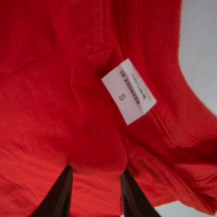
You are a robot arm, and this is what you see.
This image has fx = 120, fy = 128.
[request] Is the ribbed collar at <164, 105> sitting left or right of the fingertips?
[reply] right
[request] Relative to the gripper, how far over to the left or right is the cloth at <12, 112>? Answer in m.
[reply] left by 0.054m
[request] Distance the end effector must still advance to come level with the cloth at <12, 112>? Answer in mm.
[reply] 8mm
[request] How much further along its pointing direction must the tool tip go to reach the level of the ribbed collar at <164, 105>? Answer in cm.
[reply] 0.9cm
